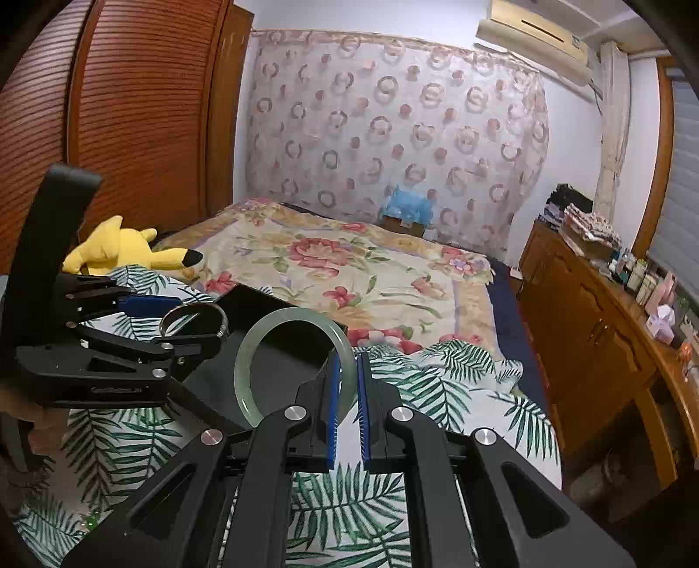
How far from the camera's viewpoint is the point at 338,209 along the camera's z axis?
205.9 cm

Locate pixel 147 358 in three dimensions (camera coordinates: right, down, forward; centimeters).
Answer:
(-10.6, 3.3, 11.0)

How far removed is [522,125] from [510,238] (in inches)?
35.14

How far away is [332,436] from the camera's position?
2.87 inches

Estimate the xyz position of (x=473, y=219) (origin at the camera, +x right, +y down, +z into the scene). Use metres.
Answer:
(0.927, -0.559, 1.785)

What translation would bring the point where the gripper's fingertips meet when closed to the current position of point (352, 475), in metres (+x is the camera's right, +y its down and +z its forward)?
(0.002, 0.108, 0.051)

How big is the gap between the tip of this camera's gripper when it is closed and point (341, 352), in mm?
9

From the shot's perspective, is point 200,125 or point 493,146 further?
point 493,146

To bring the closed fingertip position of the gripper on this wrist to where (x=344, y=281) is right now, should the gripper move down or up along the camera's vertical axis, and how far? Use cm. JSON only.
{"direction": "up", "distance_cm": 8.2}

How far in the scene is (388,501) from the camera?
163 mm

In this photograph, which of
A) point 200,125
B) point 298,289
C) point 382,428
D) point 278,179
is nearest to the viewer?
point 382,428

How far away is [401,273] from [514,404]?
2.710 ft

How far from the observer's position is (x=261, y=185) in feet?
6.871

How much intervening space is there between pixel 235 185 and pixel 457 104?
195.7 cm

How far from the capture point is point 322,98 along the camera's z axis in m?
1.606

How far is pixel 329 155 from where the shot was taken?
1842mm

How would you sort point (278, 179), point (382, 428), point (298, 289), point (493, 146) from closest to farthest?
1. point (382, 428)
2. point (298, 289)
3. point (493, 146)
4. point (278, 179)

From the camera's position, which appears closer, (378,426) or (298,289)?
(378,426)

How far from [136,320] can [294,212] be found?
3.980 feet

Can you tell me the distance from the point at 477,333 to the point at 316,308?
0.522 m

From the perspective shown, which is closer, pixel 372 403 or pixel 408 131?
pixel 372 403

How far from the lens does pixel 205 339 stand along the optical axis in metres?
0.157

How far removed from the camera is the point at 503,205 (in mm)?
1660

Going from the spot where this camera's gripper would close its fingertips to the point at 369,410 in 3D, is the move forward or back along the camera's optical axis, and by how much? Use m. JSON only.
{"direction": "back", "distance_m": 0.047}

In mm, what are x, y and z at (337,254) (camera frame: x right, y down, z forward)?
(-45, -167, 1109)

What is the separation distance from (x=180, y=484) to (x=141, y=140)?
1182 mm

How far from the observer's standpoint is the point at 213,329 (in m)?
0.218
